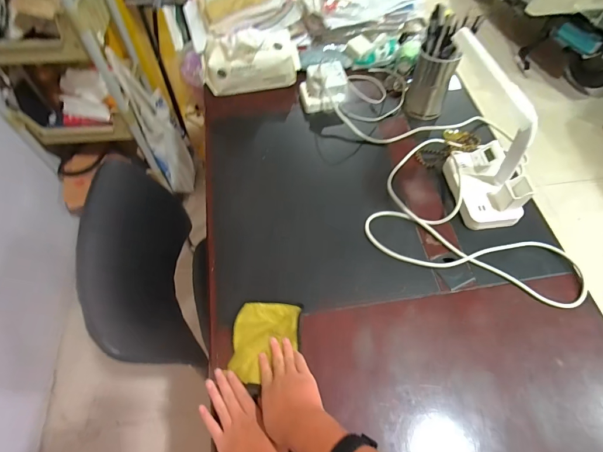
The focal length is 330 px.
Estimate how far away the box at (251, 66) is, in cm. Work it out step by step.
Edges: (202, 67), (298, 53)
Actual size ≈ 25.0 cm
Size in pixels = √((298 - 202)² + (67 - 53)²) = 97 px
Distance = focal length · actual size / size in pixels = 330 · 25.0 / 97 = 85.1 cm
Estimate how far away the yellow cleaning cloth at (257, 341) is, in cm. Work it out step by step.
Edges: (255, 302), (255, 395)
Actual size ≈ 15.7 cm
Size in pixels = 395 - 302 = 93 px
Distance = focal length · actual size / size in pixels = 330 · 15.7 / 93 = 55.7 cm
